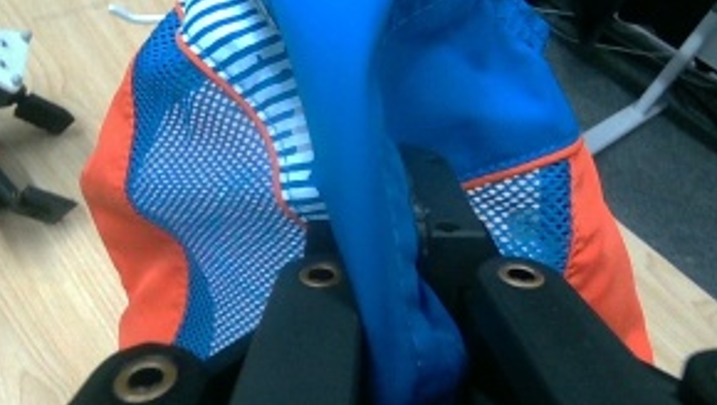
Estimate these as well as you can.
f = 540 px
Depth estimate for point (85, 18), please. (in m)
0.550 m
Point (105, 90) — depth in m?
0.493 m
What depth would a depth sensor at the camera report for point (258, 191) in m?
0.103 m
